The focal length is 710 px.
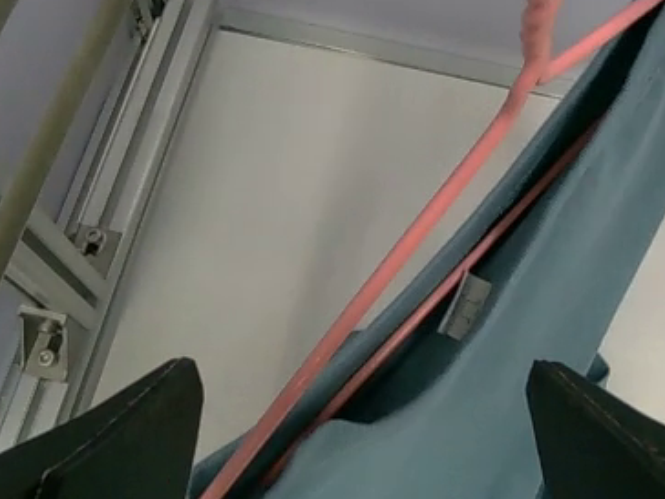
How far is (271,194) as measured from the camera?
62.5 cm

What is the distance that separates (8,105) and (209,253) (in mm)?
193

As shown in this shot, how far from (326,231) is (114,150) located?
0.617 feet

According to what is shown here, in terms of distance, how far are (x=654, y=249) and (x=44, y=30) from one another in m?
0.504

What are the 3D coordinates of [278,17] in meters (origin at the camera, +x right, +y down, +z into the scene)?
(-0.051, -0.221, 0.696)

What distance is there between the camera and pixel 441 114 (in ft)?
2.149

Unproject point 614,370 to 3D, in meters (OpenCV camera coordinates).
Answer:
(0.228, 0.097, 0.556)

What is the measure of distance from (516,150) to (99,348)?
391mm

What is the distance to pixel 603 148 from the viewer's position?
22.8 cm

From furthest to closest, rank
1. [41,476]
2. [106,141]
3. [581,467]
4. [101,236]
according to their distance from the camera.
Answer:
[106,141]
[101,236]
[581,467]
[41,476]

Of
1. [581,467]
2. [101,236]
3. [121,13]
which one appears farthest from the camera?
[101,236]

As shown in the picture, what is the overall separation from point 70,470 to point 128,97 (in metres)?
0.583

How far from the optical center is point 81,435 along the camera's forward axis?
4.05 inches

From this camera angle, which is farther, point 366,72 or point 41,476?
point 366,72

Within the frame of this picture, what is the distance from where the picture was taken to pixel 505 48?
66.5 cm

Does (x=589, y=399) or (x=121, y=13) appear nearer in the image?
(x=589, y=399)

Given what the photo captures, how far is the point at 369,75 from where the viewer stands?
673 mm

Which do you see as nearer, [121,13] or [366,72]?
[121,13]

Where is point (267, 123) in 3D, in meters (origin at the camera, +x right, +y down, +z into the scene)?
(-0.058, -0.113, 0.653)

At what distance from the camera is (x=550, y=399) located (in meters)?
0.133

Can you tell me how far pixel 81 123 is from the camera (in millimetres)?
595

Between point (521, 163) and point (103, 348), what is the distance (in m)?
0.419

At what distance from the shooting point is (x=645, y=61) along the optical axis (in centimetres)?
21.1
